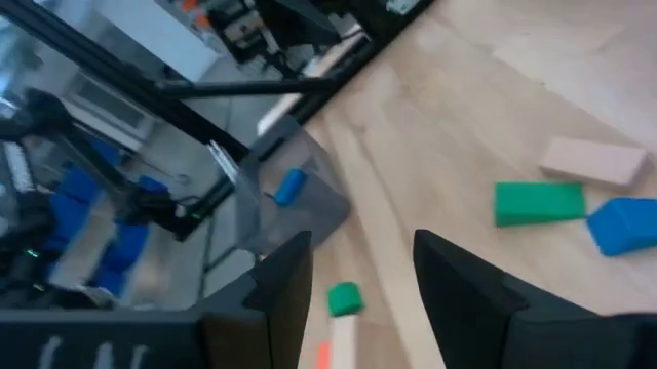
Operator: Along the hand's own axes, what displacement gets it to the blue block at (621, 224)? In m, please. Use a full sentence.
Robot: It's 0.172 m right, 0.040 m down and 0.089 m forward in the gripper's frame.
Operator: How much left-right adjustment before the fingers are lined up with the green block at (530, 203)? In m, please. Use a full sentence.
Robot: Measured left/right from the fingertips, the green block at (530, 203) sits 0.143 m right.
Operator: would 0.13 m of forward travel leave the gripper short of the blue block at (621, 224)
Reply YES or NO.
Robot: NO
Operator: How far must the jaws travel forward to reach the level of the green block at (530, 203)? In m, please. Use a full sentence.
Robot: The remaining forward travel before the fingers are even with the green block at (530, 203) is 0.138 m.
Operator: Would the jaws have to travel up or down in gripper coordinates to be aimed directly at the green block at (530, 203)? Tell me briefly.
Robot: Move down.
